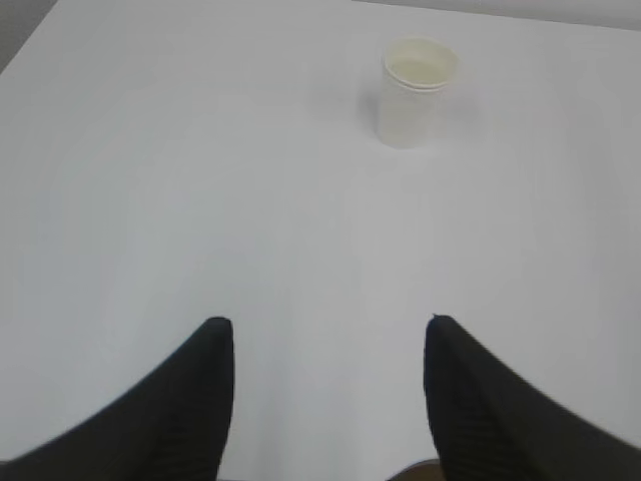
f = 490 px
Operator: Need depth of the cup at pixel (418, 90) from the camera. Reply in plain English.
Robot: It's roughly 43.0 cm from the lens.
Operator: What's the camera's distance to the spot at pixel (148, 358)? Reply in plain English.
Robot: About 35.2 cm.
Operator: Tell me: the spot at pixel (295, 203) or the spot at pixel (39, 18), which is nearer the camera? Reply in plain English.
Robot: Closer: the spot at pixel (295, 203)
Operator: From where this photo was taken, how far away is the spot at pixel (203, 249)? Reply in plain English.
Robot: About 41.0 cm.
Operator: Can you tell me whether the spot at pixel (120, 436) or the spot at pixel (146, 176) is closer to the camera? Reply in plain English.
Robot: The spot at pixel (120, 436) is closer.
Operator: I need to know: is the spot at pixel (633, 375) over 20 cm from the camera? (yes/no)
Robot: Yes.
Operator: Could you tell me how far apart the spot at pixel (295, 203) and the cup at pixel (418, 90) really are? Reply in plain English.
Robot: roughly 14.6 cm
